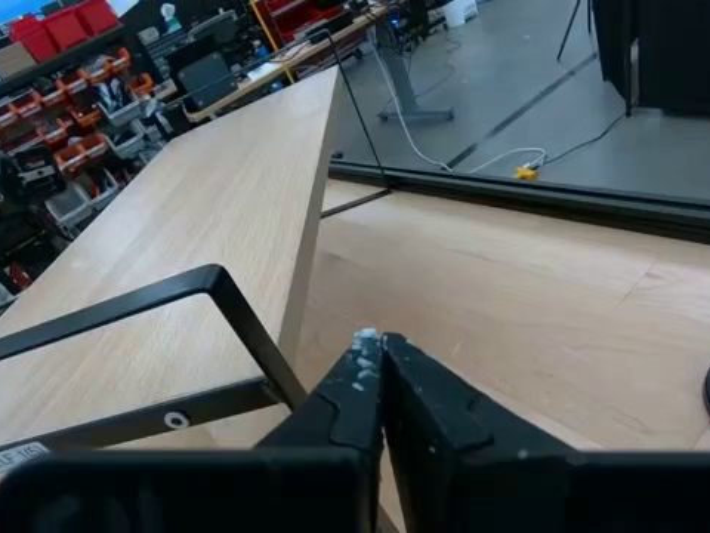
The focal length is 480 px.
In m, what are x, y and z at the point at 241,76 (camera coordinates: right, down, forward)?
(-0.624, -1.043, 2.595)

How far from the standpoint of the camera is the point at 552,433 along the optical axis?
244 millimetres

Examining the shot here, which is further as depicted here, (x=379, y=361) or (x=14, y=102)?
(x=14, y=102)

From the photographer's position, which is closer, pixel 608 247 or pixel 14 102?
pixel 608 247

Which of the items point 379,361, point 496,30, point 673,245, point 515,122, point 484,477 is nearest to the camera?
point 484,477

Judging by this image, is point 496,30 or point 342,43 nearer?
point 342,43

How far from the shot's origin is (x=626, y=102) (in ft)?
7.884

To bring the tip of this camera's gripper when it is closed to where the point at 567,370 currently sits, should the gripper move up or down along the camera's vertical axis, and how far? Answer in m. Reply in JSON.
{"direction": "down", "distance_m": 0.038}

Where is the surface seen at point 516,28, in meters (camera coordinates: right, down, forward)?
(1.482, -2.183, 4.463)

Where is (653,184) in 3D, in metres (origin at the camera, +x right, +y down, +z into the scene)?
(1.111, -0.306, 1.832)

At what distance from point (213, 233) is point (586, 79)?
327.4cm

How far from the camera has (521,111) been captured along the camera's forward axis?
292.9 centimetres

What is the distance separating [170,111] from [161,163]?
2.182 meters

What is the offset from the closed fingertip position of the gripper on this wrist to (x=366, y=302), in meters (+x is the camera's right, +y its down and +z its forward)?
(0.004, 0.010, 0.283)

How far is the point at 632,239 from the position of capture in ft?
1.094

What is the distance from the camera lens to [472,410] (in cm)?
6.7

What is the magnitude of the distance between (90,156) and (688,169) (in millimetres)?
2568

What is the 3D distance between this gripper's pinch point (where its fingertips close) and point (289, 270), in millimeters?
73

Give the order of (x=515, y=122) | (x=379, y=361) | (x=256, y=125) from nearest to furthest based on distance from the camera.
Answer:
(x=379, y=361) < (x=256, y=125) < (x=515, y=122)

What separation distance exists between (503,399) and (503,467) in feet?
0.792

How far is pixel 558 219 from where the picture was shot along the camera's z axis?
382 millimetres

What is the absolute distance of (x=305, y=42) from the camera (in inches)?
112.71

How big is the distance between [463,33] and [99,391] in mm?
5690

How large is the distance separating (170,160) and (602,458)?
0.436 m

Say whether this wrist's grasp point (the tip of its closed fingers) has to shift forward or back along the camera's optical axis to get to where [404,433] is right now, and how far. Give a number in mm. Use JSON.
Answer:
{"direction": "back", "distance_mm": 29}

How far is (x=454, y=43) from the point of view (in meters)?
4.933

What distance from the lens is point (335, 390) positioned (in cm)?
7.4
